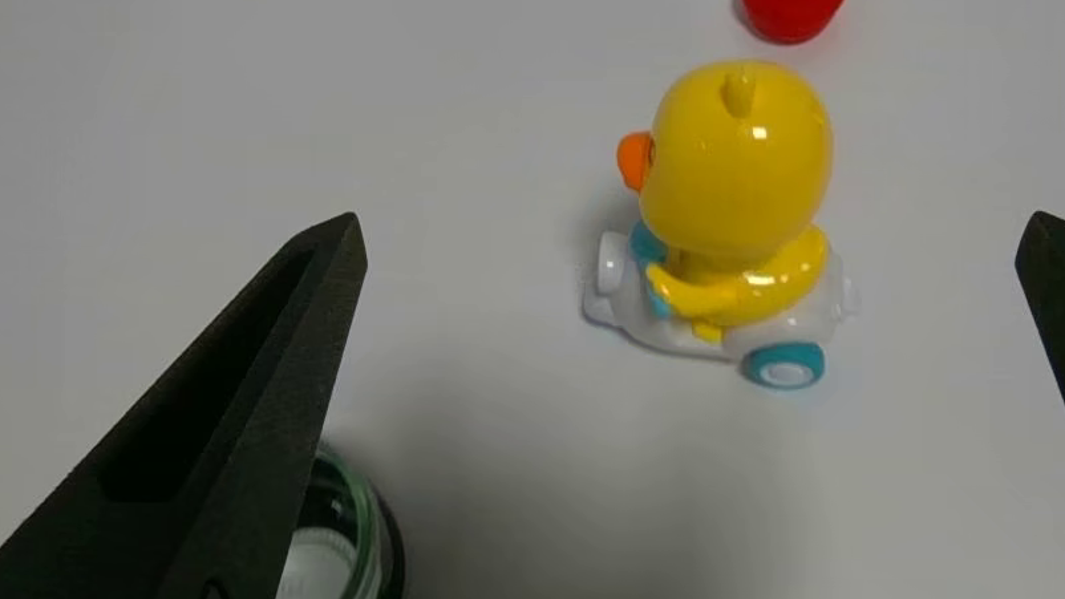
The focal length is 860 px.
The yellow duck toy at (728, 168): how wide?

Approximately 2.0 inches.

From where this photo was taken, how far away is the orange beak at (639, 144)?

Approximately 9.7 inches.

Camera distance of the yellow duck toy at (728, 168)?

Approximately 8.5 inches.

